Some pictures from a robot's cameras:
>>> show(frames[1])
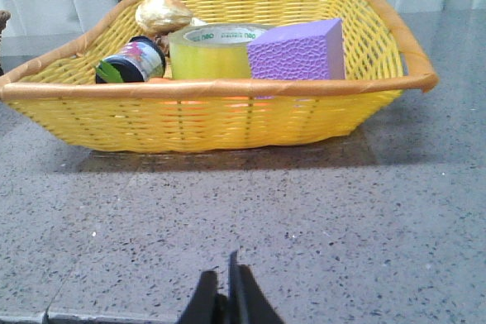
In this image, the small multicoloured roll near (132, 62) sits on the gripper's left.
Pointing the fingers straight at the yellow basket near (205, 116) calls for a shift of 0.013 metres to the left and 0.022 metres up.
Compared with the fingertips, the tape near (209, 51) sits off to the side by 0.013 metres to the left.
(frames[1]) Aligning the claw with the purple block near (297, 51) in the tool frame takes 0.050 metres to the right and 0.061 metres up.
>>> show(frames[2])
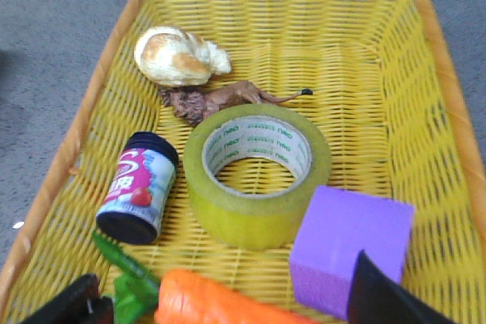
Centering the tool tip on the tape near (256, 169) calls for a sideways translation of 0.029 metres to the right.
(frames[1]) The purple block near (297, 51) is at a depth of 0.282 metres.
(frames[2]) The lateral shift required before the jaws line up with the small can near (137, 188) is 0.064 metres to the left.
